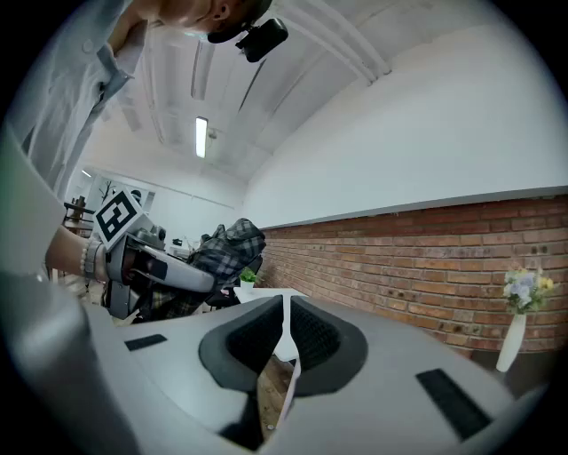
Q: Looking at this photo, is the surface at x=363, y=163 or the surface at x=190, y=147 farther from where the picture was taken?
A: surface at x=190, y=147
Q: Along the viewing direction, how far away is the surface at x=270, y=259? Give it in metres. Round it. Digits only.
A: 2.1
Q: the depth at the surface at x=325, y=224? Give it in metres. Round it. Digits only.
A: 1.2
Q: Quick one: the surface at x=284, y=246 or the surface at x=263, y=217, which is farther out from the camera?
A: surface at x=263, y=217
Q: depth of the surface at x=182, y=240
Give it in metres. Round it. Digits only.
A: 3.2
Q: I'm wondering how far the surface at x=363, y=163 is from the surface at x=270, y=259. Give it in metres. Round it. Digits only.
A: 1.8
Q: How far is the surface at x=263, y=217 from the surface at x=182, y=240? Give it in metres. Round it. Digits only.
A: 2.7
